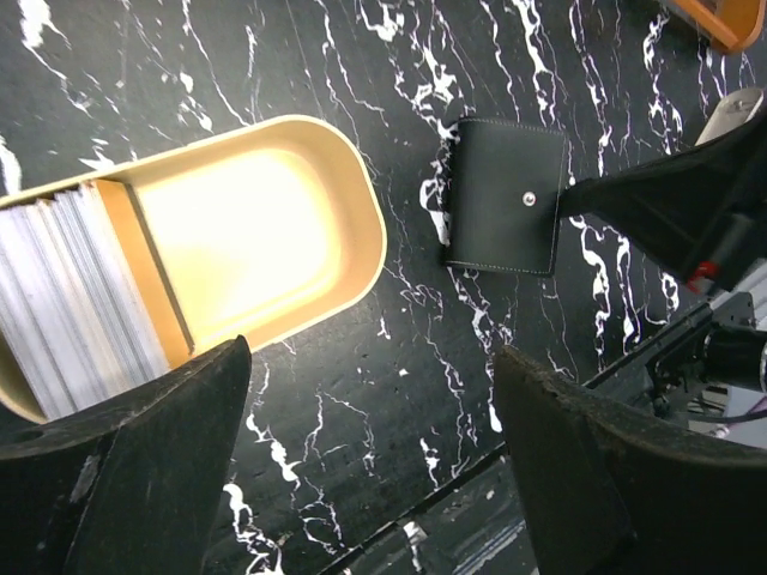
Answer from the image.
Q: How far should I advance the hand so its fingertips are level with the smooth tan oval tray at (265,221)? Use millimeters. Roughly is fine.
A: Roughly 120mm
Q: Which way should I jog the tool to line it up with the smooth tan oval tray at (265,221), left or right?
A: Left
